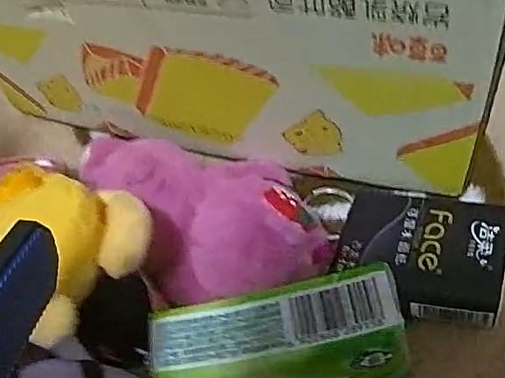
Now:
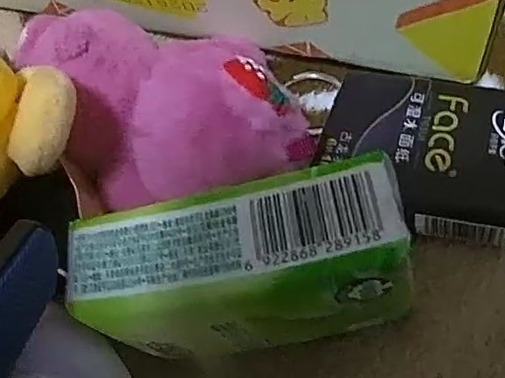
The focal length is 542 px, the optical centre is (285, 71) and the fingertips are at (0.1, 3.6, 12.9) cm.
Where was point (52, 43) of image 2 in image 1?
[123, 169]
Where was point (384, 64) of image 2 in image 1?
[387, 182]
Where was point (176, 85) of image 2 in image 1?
[226, 208]
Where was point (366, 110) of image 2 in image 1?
[372, 223]
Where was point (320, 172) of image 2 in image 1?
[339, 278]
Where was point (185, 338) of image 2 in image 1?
out of view
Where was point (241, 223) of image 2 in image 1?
[283, 314]
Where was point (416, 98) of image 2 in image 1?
[411, 212]
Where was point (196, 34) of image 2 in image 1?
[233, 156]
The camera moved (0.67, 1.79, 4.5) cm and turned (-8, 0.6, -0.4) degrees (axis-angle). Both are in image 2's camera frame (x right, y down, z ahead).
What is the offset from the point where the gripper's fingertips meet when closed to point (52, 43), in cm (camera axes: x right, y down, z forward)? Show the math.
Same point in image 1: (123, 169)
Lens distortion: too large to triangulate
Depth by eye ≈ 15.7 cm
Right of the camera ≈ -7.2 cm
Down from the camera ≈ -0.9 cm
Offset = (right, down, depth) - fingertips = (-7.2, -0.9, 15.7) - (0.1, 3.6, 12.9) = (-7.3, -4.5, 2.8) cm
Is that point where the fingertips would close? no
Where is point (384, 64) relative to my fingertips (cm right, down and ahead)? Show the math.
Same point in image 1: (387, 182)
Lens distortion: too large to triangulate
Depth by eye ≈ 18.1 cm
Right of the camera = (x - centre x) * depth / focal length = (384 - 285) * 18.1 / 542 = 3.3 cm
Down from the camera = (y - centre y) * depth / focal length = (64 - 71) * 18.1 / 542 = -0.2 cm
Offset = (right, down, depth) - fingertips = (3.3, -0.2, 18.1) - (0.1, 3.6, 12.9) = (3.2, -3.8, 5.2) cm
Is that point where the fingertips would close? no
